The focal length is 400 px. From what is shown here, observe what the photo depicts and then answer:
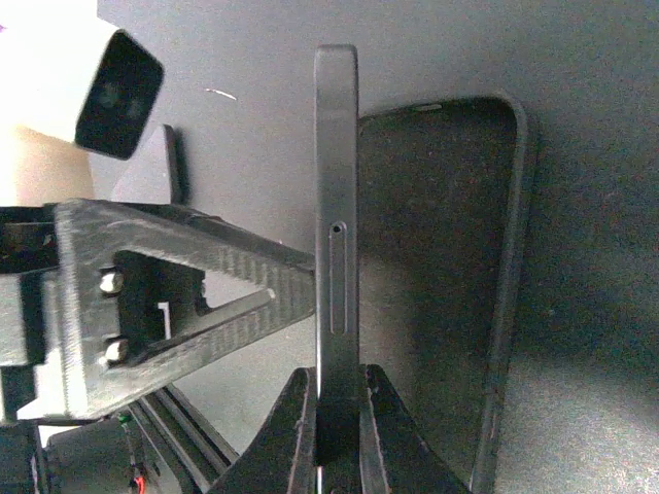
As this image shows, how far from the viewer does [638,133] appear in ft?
0.342

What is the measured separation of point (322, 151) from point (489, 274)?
0.081m

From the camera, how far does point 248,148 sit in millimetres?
236

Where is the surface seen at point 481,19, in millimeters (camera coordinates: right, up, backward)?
(53, 78, -135)

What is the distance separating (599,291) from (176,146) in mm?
289

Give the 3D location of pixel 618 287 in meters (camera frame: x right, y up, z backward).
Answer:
(0.079, -0.011, -0.108)

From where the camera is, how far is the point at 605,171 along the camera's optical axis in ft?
0.360

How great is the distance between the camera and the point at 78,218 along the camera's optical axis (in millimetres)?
114

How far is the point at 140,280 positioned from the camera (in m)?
0.131

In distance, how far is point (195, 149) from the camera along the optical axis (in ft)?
0.936

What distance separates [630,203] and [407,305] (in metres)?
0.079

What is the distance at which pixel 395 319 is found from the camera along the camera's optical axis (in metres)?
0.161

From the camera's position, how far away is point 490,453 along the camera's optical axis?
13.3cm

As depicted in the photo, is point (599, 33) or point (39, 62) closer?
point (599, 33)

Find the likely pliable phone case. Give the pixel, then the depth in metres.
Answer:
(443, 288), 0.146 metres

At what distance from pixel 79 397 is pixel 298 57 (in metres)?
0.175

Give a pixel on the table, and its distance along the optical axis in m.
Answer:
(608, 62), 0.109 m

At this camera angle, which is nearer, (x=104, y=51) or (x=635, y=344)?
(x=635, y=344)

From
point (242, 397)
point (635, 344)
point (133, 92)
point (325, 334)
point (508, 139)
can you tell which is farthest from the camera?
point (242, 397)
